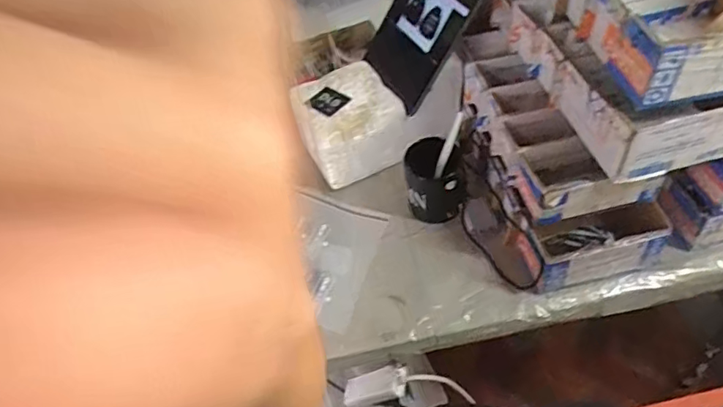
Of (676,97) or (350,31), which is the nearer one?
(676,97)

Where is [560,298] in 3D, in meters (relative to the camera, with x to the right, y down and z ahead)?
(0.252, 0.120, 0.674)

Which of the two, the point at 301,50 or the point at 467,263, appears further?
the point at 301,50

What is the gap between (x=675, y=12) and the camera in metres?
0.583

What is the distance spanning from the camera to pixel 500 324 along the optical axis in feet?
2.211

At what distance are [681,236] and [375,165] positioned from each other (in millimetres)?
438

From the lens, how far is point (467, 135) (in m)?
0.816

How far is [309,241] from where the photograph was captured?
78.4 cm

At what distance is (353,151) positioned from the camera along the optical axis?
2.649ft

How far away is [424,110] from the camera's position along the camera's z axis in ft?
2.635

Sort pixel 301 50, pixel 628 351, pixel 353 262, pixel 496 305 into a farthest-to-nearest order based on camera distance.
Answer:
pixel 628 351, pixel 301 50, pixel 353 262, pixel 496 305

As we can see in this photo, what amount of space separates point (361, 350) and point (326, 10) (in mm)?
890

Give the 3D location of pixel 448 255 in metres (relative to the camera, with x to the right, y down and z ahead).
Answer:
(0.120, 0.072, 0.740)

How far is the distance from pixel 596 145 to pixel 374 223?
0.330 meters

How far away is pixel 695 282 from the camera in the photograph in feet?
2.242

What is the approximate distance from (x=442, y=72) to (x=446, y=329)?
0.359 meters

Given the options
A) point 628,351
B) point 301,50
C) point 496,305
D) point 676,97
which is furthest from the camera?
point 628,351

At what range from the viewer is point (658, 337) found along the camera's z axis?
1.301 metres

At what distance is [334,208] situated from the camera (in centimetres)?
82.8

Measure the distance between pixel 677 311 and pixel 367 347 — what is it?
0.970 m

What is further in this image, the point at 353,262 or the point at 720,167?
the point at 353,262

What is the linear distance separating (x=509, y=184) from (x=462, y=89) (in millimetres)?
182

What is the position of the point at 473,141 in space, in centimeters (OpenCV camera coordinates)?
(17.3, -9.5, 81.7)
